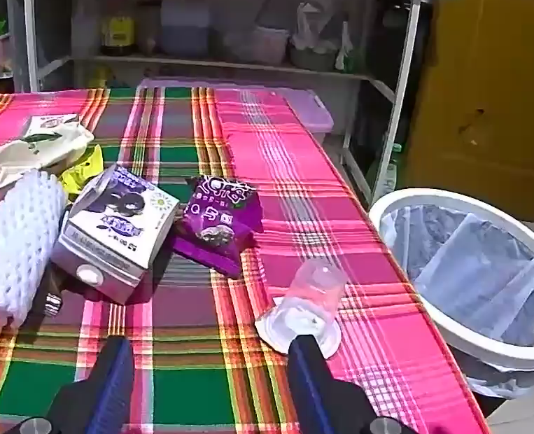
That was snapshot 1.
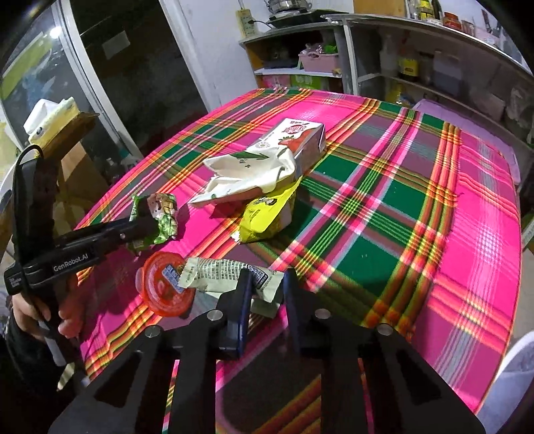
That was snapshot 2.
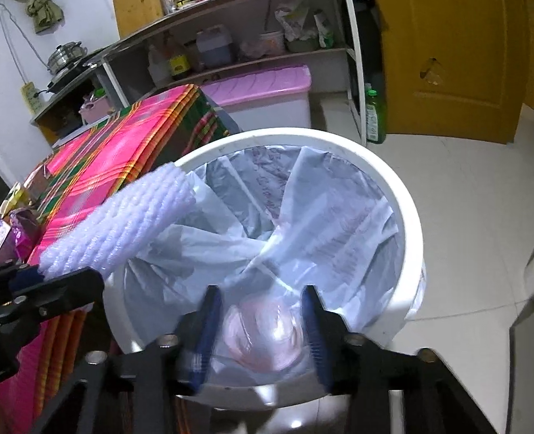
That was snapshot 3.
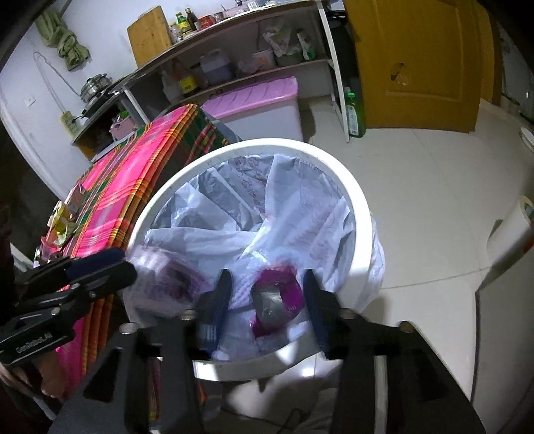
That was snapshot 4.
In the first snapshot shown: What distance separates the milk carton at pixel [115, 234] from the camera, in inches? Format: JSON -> {"value_in": 8.6}
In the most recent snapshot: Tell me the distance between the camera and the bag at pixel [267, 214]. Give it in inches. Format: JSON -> {"value_in": 12.1}
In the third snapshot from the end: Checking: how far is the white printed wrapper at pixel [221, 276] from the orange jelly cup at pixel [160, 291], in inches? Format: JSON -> {"value_in": 2.1}
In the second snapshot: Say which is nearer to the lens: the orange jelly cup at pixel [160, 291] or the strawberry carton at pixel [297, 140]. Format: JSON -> {"value": "orange jelly cup"}
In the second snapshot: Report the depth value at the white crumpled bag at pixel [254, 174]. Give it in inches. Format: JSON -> {"value_in": 6.0}
